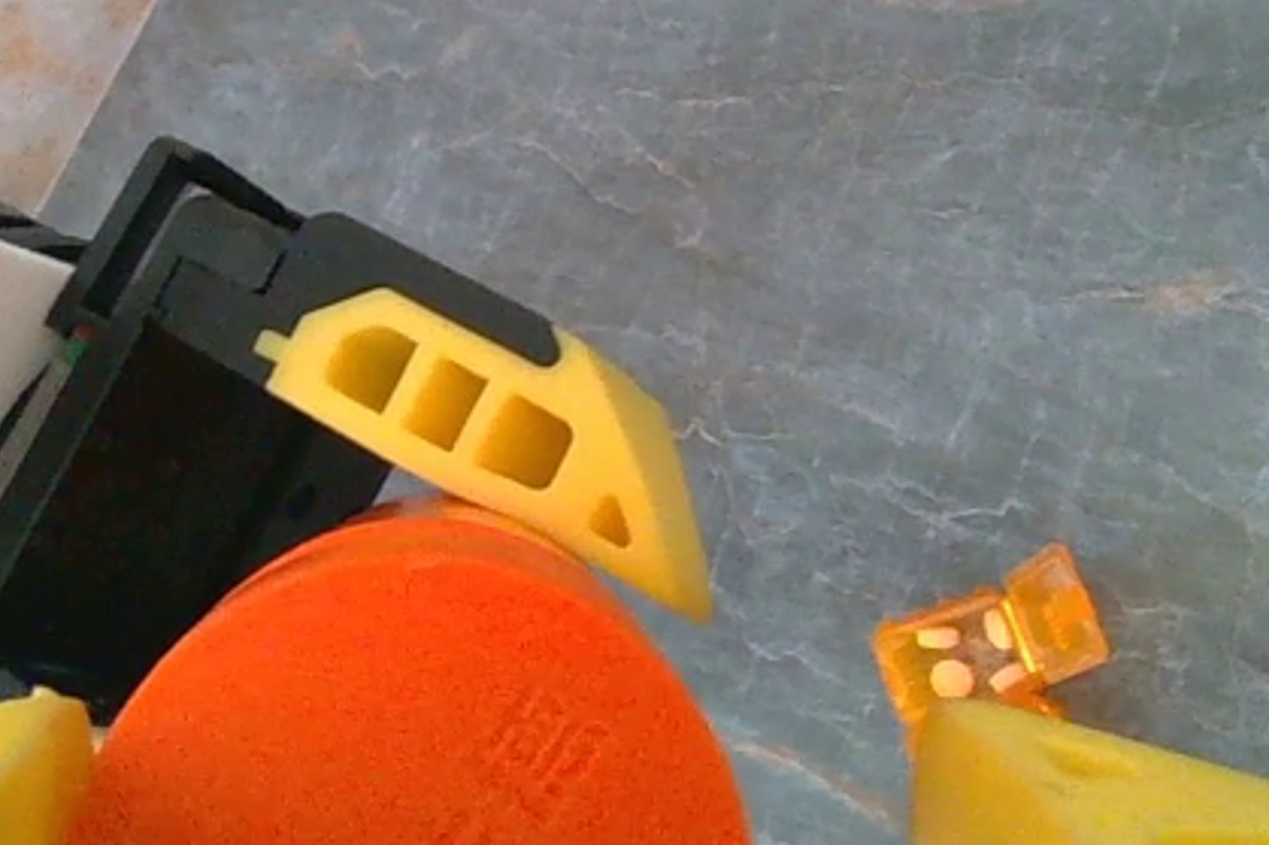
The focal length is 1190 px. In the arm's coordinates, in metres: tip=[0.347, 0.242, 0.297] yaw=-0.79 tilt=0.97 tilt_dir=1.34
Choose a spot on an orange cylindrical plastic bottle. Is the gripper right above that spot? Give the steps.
Orange cylindrical plastic bottle: at (413, 804)
Going straight down, the gripper lands at: (507, 756)
Offset right in the picture ≈ 0.001 m
Offset up in the picture ≈ -0.003 m
Picture right, in the arm's axes = (cos(yaw), sin(yaw)) = (cos(-0.79), sin(-0.79)) = (0.704, -0.710)
Picture up, in the arm's axes = (-sin(yaw), cos(yaw)) = (0.710, 0.704)
Move = offset right × picture right + offset up × picture up = 0.001 × (0.704, -0.710) + (-0.003) × (0.710, 0.704) = (-0.001, -0.003) m
Goal = tip + move = (0.347, 0.242) + (-0.001, -0.003) = (0.346, 0.239) m
Distance to move = √((-0.001)² + (-0.003)²) = 0.003 m
Lined up (within 0.02 m)? 0.003 < 0.02, so yes
